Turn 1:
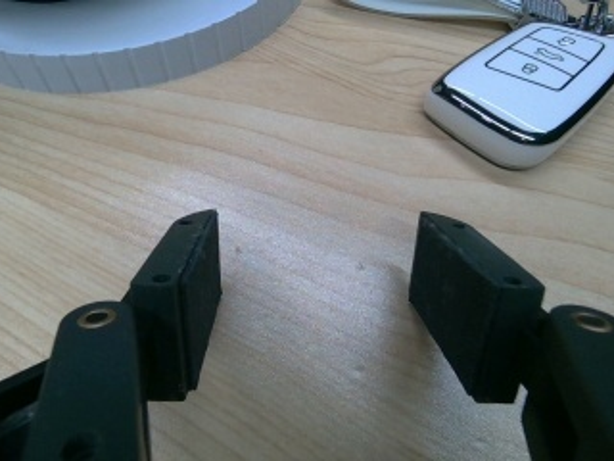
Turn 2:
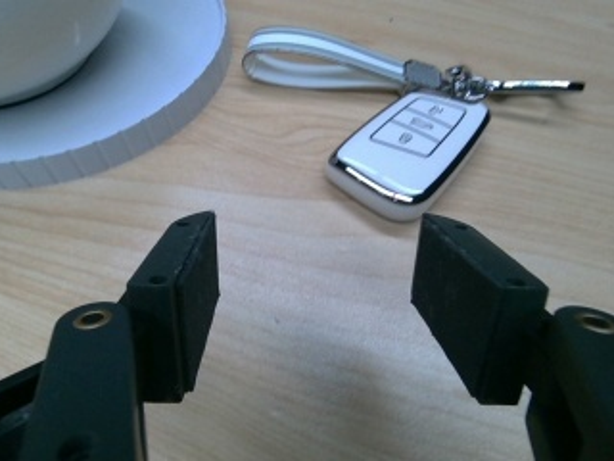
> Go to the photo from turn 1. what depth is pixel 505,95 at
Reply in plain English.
About 125 mm.
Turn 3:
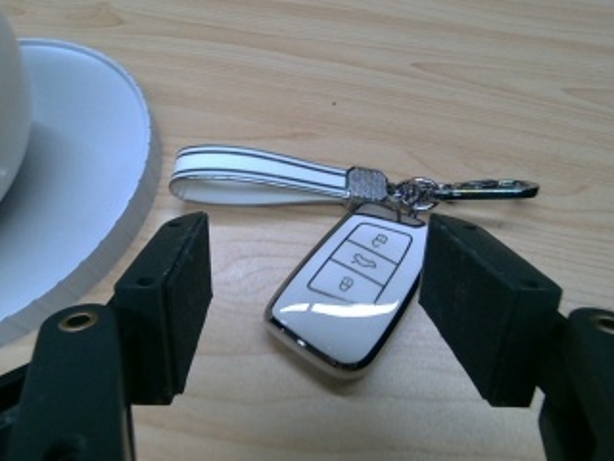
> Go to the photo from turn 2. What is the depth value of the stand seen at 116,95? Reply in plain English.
About 168 mm from the camera.
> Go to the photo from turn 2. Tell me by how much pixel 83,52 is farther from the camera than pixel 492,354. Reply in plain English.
Roughly 79 mm farther from the camera.
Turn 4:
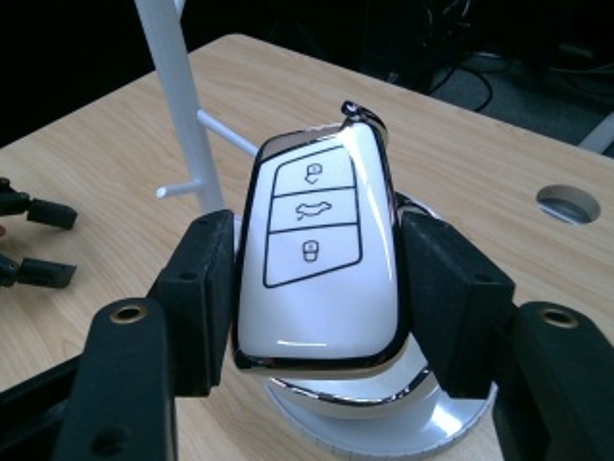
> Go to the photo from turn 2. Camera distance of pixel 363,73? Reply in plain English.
Approximately 186 mm.
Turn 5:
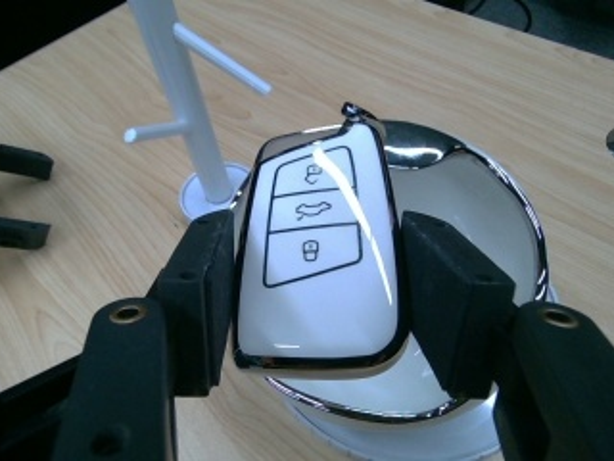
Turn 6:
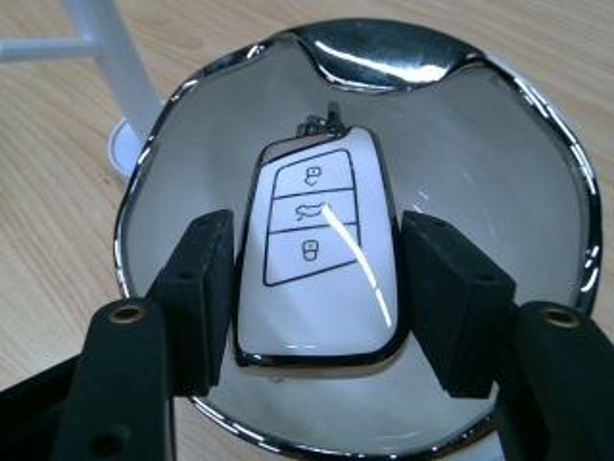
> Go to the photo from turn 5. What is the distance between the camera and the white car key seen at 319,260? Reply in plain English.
Its depth is about 96 mm.
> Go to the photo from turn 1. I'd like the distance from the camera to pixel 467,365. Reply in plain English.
Approximately 75 mm.
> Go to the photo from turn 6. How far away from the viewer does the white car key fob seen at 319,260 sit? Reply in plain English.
Close to 97 mm.
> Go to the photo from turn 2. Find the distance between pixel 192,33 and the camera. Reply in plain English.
Looks like 192 mm.
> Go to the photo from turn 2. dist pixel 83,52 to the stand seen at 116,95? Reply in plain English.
20 mm or so.
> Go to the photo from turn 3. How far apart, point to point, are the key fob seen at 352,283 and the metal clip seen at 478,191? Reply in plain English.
70 mm or so.
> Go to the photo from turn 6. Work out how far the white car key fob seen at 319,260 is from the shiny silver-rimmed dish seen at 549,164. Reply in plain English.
My estimate is 67 mm.
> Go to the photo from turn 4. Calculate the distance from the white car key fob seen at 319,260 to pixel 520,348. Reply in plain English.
Just about 45 mm.
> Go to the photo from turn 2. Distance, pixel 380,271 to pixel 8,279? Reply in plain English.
I'd say 130 mm.
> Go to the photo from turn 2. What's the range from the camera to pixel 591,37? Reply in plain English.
Roughly 225 mm from the viewpoint.
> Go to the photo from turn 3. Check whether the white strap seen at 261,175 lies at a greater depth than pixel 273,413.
Yes.
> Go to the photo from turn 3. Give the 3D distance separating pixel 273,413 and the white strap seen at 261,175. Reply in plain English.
Estimated: 87 mm.
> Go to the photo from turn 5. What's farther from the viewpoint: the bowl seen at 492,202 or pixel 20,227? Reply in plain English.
Pixel 20,227, it's more distant.
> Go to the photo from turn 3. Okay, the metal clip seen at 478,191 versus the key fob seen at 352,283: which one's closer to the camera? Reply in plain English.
The closer one is the key fob.
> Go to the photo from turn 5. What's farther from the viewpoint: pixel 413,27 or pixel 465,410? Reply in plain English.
Pixel 413,27, I'd say.
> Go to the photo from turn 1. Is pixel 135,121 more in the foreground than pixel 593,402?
No.
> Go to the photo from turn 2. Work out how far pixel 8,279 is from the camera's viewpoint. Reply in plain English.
Looks like 139 mm.
